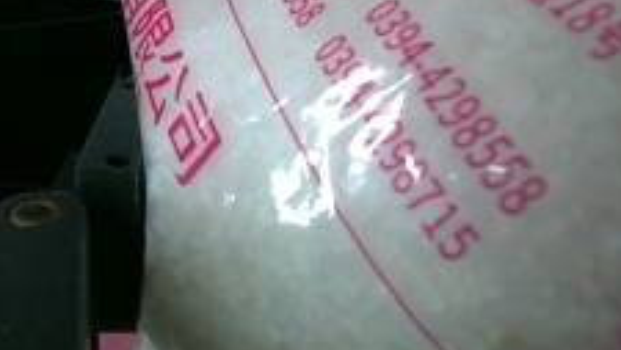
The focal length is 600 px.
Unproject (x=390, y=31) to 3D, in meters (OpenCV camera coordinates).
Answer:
(0.009, -0.017, 0.071)

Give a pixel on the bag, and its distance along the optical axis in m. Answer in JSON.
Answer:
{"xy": [500, 108], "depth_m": 0.064}

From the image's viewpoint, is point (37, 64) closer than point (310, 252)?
No

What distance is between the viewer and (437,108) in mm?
66

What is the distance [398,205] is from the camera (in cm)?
6.6

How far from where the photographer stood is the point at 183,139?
0.081 m

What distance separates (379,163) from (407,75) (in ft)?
0.034

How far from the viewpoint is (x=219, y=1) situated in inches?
3.31

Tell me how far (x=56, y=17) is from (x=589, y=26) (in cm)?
174.5

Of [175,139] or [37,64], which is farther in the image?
[37,64]

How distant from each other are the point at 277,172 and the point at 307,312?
0.055 ft

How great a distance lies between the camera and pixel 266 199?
2.90 inches

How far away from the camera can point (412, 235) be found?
2.59 inches

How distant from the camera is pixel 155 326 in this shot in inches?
3.41

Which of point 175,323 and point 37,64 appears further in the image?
point 37,64

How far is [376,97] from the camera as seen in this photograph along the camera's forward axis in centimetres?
6.9

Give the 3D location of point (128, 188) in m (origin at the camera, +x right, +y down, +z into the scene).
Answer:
(-0.027, 0.002, 0.085)

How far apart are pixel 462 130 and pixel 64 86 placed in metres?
1.772
